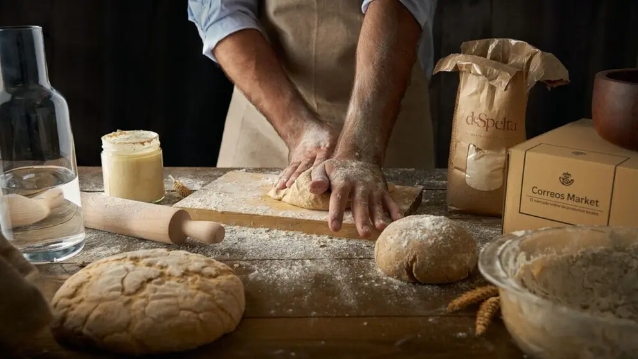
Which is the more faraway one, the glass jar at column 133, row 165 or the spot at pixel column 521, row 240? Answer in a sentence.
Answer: Seen from the camera, of the glass jar at column 133, row 165 and the spot at pixel column 521, row 240 the further one is the glass jar at column 133, row 165.
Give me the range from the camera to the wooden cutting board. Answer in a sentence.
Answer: The distance from the camera to the wooden cutting board is 1.46 meters.
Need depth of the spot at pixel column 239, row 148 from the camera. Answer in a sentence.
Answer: The range from the camera to the spot at pixel column 239, row 148 is 1.99 meters.
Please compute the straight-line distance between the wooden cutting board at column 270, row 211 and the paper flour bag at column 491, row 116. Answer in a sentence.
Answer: The estimated distance from the paper flour bag at column 491, row 116 to the wooden cutting board at column 270, row 211 is 0.37 meters.
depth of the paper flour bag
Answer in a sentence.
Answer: The camera sees the paper flour bag at a depth of 1.44 meters.
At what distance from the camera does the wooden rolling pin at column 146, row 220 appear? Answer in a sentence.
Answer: The wooden rolling pin at column 146, row 220 has a depth from the camera of 1.38 meters.
